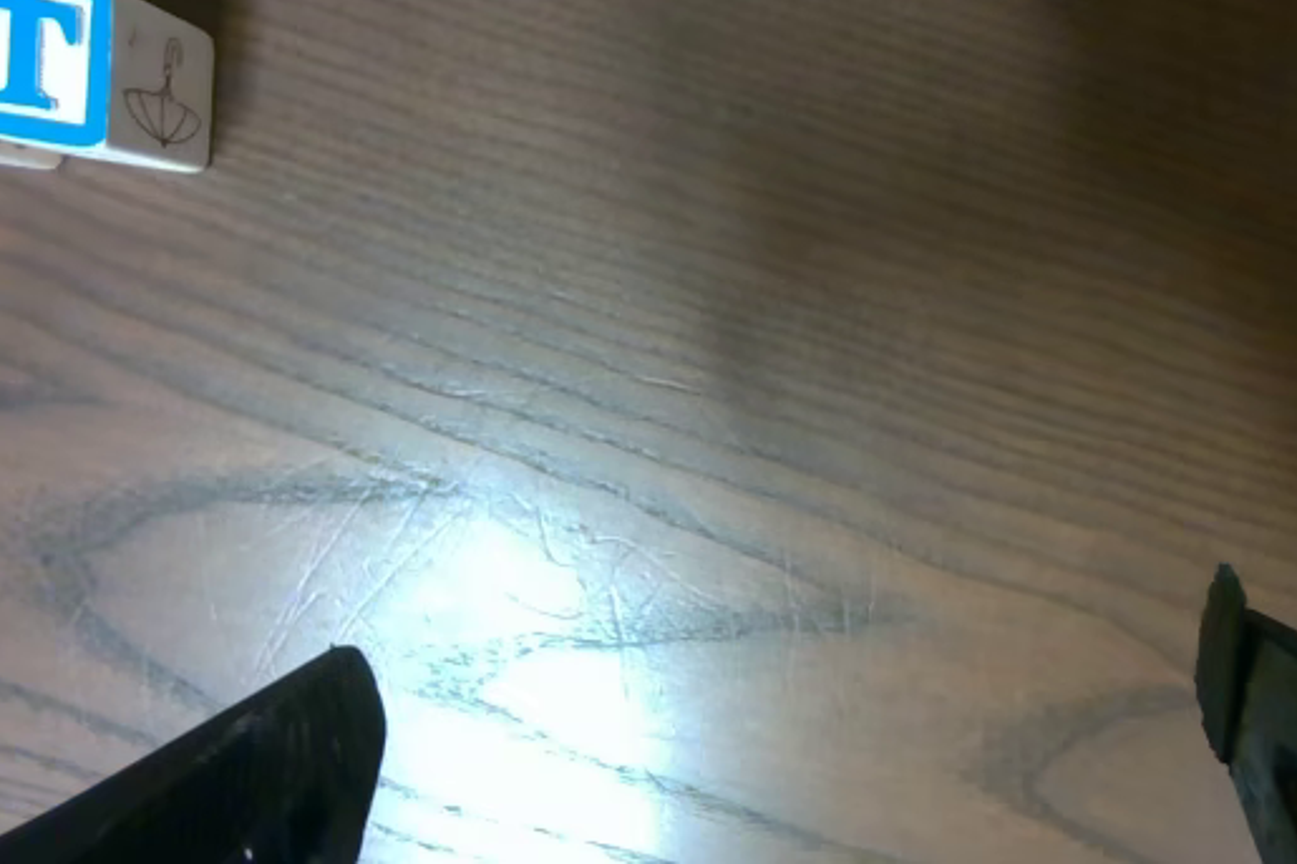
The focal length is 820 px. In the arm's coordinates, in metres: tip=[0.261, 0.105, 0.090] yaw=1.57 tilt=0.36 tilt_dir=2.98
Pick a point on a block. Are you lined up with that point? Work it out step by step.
Block: pixel (94, 69)
Where the gripper would land: (749, 521)
Offset right in the picture ≈ -0.120 m
Offset up in the picture ≈ 0.091 m
Picture right, in the arm's axes = (cos(yaw), sin(yaw)) = (cos(1.57), sin(1.57)) = (0.001, 1.000)
Picture up, in the arm's axes = (-sin(yaw), cos(yaw)) = (-1.000, 0.001)
Move = offset right × picture right + offset up × picture up = -0.120 × (0.001, 1.000) + 0.091 × (-1.000, 0.001) = (-0.091, -0.120) m
Goal = tip + move = (0.261, 0.105) + (-0.091, -0.120) = (0.170, -0.015) m
Distance to move = √((-0.091)² + (-0.120)²) = 0.151 m
Lined up (within 0.02 m)? 0.151 ≥ 0.02, so no
